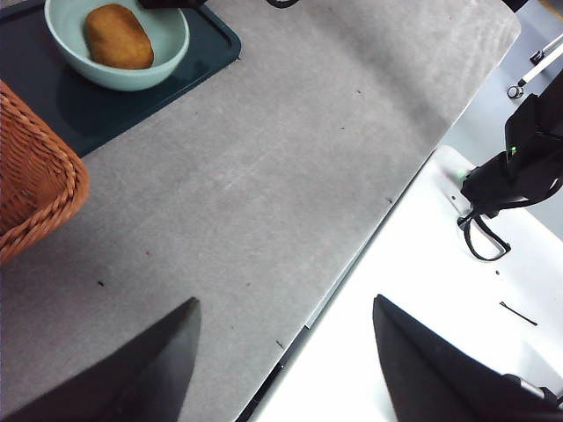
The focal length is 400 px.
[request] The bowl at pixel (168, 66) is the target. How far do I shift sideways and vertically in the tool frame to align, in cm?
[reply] 11.0 cm to the left, then 6.7 cm up.
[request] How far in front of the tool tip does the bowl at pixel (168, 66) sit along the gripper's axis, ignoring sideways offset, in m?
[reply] 0.285 m.
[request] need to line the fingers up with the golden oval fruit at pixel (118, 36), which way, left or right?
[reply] Left.
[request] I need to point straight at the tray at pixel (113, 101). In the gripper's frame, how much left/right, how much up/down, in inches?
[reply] 6.7 in to the left, then 1.4 in up.
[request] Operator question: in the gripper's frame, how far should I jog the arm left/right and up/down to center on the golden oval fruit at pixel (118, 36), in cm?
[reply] 15.7 cm to the left, then 9.3 cm up.
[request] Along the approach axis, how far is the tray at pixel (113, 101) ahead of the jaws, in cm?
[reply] 30.0 cm.
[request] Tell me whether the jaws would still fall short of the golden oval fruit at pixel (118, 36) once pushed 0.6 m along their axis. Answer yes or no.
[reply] No.
